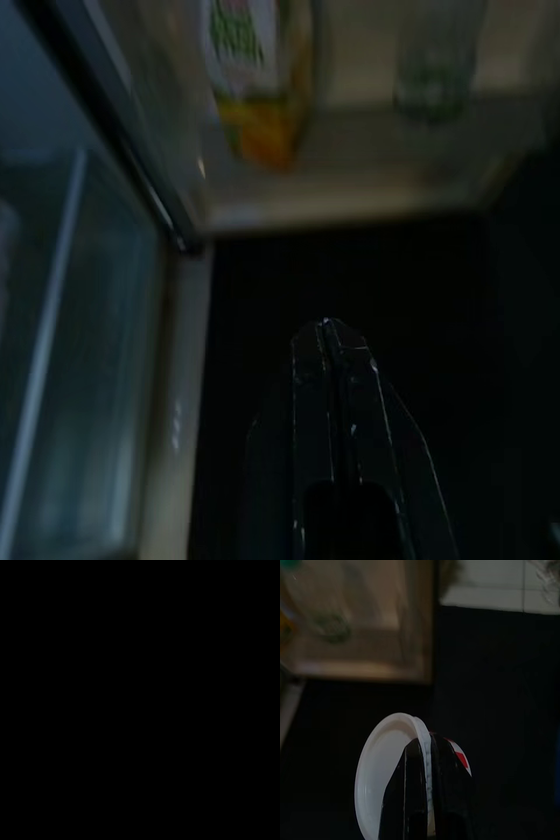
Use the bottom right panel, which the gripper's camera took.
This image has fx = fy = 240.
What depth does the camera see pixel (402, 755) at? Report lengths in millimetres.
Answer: 89 millimetres
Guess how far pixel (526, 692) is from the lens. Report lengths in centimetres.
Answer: 69.6 centimetres
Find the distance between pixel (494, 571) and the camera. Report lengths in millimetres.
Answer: 905 millimetres
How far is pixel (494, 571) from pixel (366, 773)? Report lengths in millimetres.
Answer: 981 millimetres
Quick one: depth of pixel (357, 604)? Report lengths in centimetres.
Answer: 37.9 centimetres
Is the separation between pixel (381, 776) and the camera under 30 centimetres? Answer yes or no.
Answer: yes
